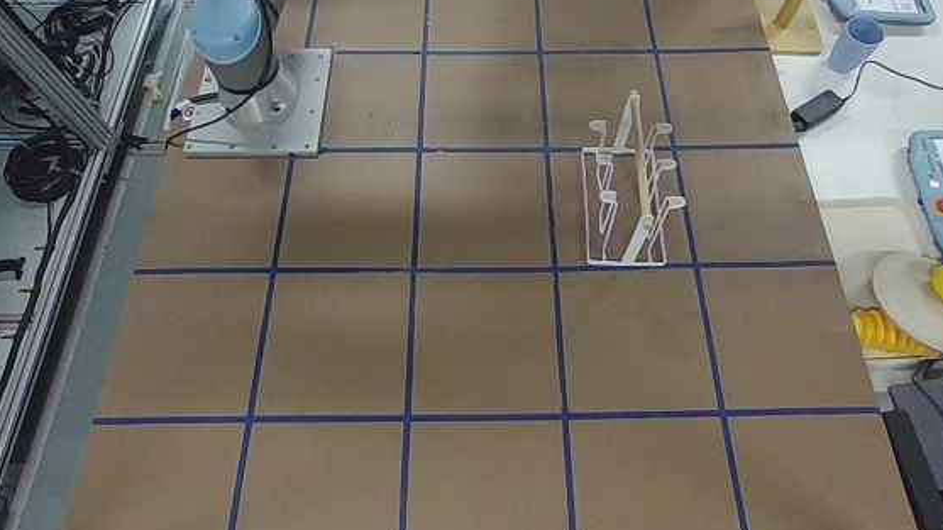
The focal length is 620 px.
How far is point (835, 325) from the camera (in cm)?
100.6
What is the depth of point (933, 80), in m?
1.34
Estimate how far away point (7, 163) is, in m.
1.92
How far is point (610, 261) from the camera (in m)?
1.06
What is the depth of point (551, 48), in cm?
129.9
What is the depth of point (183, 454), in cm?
92.1
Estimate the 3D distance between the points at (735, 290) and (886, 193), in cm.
43.0
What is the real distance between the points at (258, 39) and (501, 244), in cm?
53.7
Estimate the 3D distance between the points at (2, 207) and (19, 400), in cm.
60.3
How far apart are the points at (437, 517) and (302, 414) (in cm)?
25.2
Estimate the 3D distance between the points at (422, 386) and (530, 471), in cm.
20.2
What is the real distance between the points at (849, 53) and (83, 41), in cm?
228.8
